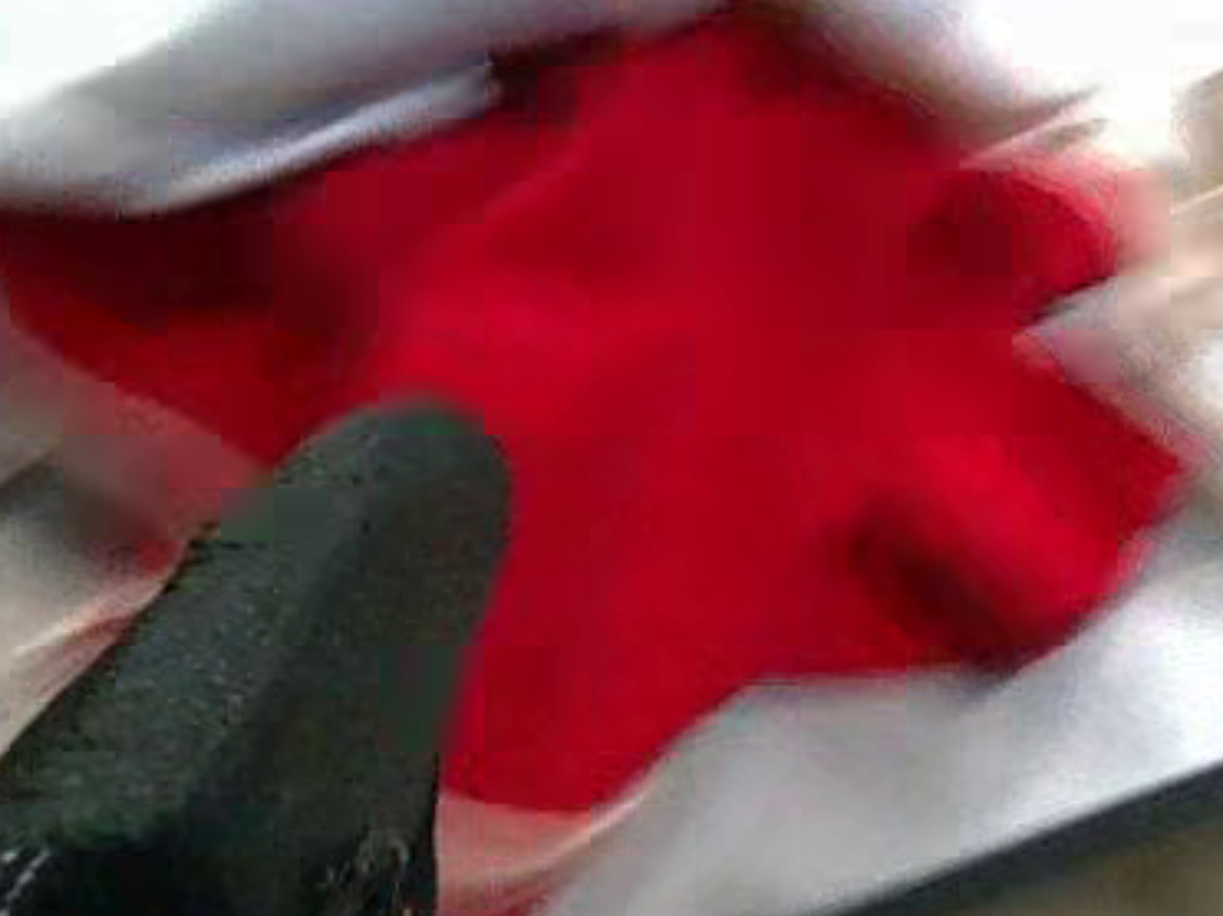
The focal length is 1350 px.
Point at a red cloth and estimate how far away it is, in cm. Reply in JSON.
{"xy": [730, 301], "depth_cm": 21.6}
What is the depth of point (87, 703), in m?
0.062
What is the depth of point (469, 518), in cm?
9.2
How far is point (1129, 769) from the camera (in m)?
0.228
